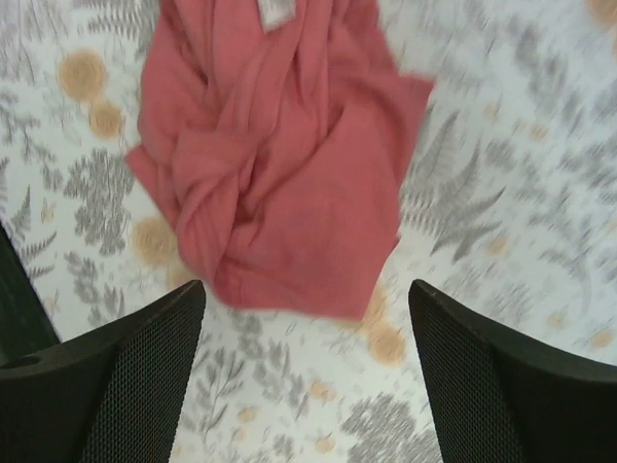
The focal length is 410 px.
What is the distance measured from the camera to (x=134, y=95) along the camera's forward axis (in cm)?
32.6

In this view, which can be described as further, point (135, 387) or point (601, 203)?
point (601, 203)

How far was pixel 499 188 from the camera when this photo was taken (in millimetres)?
324

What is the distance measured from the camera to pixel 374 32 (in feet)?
0.968

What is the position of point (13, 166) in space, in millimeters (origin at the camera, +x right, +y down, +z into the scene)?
(-241, -53, 329)

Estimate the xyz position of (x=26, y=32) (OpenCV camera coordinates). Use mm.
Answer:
(-228, -161, 326)

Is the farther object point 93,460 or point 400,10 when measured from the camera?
point 400,10

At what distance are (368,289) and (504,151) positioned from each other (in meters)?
0.156

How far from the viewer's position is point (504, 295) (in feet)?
1.068

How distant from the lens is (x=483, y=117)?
32.2cm

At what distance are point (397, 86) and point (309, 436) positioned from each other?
0.283 metres

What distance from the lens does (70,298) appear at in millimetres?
331

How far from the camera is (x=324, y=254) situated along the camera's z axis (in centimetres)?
29.9

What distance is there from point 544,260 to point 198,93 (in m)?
0.299

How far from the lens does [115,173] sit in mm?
328

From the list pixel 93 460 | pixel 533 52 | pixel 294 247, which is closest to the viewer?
pixel 93 460

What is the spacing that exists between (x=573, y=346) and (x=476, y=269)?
10.3cm

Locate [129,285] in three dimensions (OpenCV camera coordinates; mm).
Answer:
(-147, 44, 330)

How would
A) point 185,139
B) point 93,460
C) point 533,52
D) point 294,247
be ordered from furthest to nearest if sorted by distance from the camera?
1. point 533,52
2. point 294,247
3. point 185,139
4. point 93,460

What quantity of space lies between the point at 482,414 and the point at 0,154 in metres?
0.392

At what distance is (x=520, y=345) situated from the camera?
0.283ft

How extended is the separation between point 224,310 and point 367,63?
218 mm
